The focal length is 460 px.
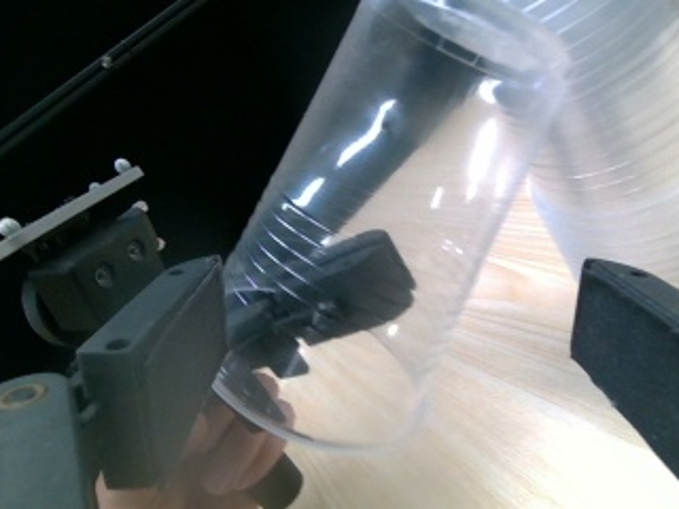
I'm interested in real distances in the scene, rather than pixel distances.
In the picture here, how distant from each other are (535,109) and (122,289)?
6.36 inches

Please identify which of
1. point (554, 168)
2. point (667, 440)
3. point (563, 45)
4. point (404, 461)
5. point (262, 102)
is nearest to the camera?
point (667, 440)

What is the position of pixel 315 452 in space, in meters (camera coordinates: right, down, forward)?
(-0.015, 0.126, 0.294)

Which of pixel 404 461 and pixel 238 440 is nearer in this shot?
pixel 238 440

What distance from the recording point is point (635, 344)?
7.9 centimetres

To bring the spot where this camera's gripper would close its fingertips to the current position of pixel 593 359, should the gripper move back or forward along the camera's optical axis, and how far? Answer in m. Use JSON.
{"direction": "back", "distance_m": 0.019}

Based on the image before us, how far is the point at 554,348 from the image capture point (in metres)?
0.233

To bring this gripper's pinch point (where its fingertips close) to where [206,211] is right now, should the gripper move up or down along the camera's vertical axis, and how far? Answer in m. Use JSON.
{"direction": "up", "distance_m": 0.119}

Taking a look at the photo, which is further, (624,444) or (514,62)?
(624,444)

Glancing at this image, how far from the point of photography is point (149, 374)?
2.60 inches

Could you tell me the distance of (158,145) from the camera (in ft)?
3.785

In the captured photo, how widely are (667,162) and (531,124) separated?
0.041 metres

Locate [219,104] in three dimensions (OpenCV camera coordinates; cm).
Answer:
(-30.9, -38.7, 120.4)

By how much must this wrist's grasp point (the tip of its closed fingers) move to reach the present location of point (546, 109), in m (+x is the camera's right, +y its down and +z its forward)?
(0.050, -0.051, 0.026)

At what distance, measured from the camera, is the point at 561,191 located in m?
0.154

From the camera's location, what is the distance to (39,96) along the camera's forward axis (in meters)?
1.044

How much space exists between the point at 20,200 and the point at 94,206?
41.21 inches

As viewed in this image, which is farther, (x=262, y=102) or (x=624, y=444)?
(x=262, y=102)

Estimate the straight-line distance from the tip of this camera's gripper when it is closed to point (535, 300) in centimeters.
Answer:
18.6

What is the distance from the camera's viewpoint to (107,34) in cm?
109.3

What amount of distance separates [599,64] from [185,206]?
1.162 m

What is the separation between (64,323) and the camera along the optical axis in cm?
16.7

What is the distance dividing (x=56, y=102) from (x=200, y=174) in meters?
0.342

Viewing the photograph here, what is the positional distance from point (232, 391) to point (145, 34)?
1.215 meters

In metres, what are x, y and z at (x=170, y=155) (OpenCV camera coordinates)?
(-0.420, -0.246, 1.167)

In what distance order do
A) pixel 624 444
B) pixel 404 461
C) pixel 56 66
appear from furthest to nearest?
pixel 56 66 > pixel 404 461 > pixel 624 444

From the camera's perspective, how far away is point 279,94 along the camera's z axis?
126.5cm
